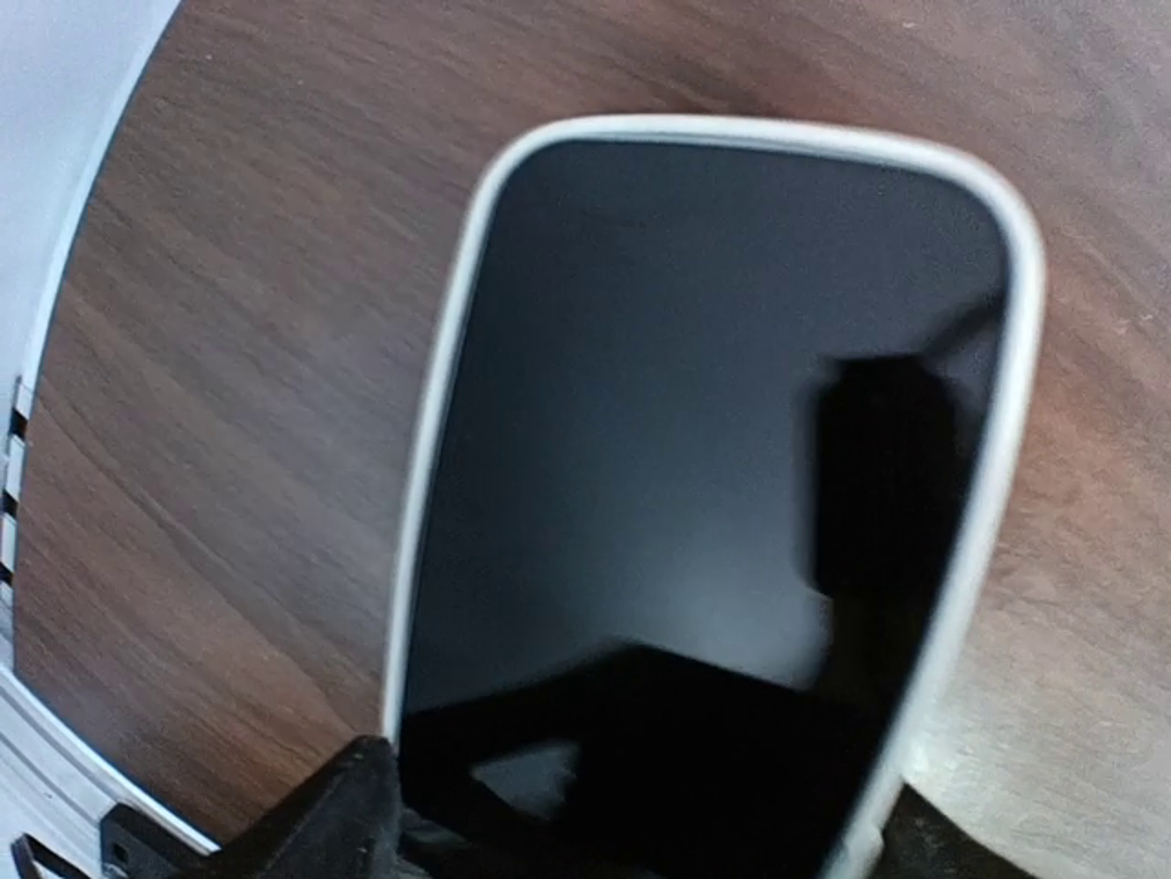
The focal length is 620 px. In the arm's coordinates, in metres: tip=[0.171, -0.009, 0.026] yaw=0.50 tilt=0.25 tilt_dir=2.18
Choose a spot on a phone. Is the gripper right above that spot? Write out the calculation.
Phone: pixel (725, 398)
Where the gripper would land: (609, 754)
Gap right in the image ≈ 0.017 m
Gap up in the image ≈ 0.061 m
Image right, in the arm's axes = (cos(yaw), sin(yaw)) = (cos(0.50), sin(0.50)) = (0.878, 0.479)
Image up, in the arm's axes = (-sin(yaw), cos(yaw)) = (-0.479, 0.878)
Move = gap right · image right + gap up · image up = 0.017 · (0.878, 0.479) + 0.061 · (-0.479, 0.878) = (-0.014, 0.062) m
Goal = tip + move = (0.171, -0.009) + (-0.014, 0.062) = (0.157, 0.053) m
Distance to move = √((-0.014)² + 0.062²) = 0.064 m
Lined up (within 0.02 m)? 0.064 ≥ 0.02, so no
